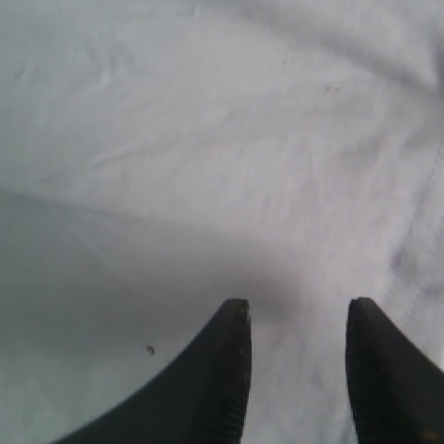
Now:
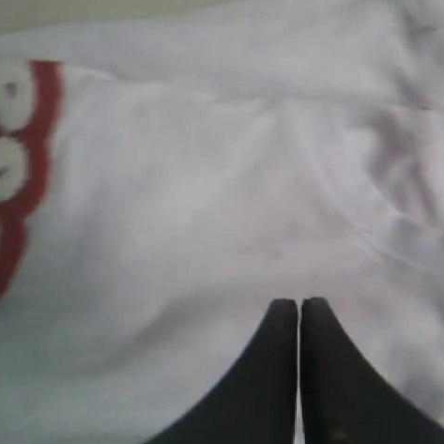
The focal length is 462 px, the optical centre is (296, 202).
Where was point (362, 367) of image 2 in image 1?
on the gripper
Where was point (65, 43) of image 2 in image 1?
out of view
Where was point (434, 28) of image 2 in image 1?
out of view
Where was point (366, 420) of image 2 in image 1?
on the gripper
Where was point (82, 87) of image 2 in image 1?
out of view
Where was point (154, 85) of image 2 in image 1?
out of view
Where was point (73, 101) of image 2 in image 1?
out of view
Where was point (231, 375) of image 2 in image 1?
on the gripper
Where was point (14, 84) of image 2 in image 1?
out of view
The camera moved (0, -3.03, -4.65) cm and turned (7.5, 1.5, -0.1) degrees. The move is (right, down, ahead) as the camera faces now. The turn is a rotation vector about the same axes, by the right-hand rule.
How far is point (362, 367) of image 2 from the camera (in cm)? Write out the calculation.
Same point in image 1: it moves with the camera, so can't triangulate
Estimated depth ≈ 8.3 cm
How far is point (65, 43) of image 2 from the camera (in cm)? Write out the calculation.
Same point in image 1: out of view, so can't triangulate
Estimated depth ≈ 27.0 cm
